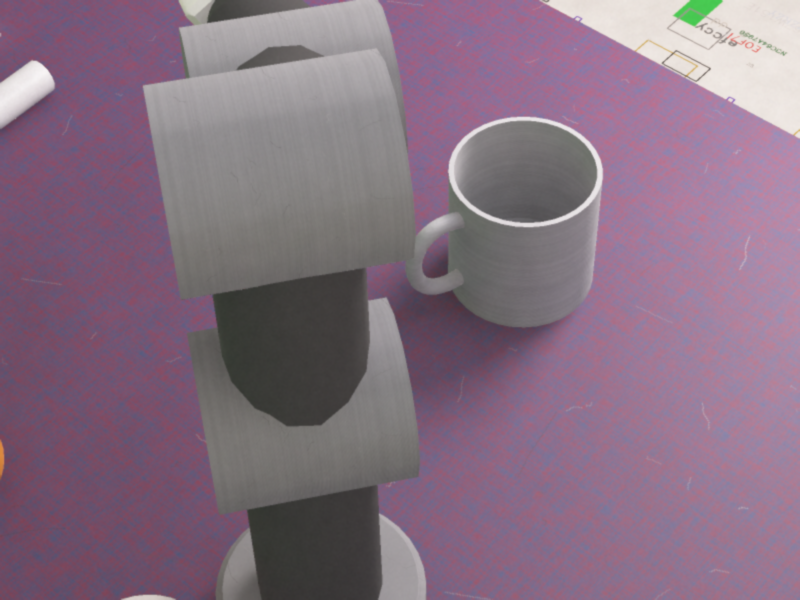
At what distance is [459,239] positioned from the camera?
3.406ft

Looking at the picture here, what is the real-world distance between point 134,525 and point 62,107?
35.0cm

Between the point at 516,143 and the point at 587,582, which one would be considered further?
the point at 516,143

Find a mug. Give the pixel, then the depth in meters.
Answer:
(514, 254), 1.016 meters

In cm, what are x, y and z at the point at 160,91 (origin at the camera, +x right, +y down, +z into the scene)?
(-9.0, -7.8, 65.5)

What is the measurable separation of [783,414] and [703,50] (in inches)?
62.72

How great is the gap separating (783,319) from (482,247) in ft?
0.642

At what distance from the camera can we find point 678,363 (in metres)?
1.045

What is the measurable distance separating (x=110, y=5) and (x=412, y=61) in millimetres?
229

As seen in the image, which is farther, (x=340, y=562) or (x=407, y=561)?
(x=407, y=561)

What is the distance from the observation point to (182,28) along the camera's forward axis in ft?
2.591

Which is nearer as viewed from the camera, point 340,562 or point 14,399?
point 340,562

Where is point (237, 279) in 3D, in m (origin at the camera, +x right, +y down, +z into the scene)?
(-0.061, -0.008, 0.660)

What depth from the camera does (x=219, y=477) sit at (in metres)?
0.753

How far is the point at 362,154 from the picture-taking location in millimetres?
641

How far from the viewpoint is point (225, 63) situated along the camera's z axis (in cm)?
76.5

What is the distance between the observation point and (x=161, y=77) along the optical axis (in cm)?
121.7

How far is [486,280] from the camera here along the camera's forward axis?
1042 millimetres
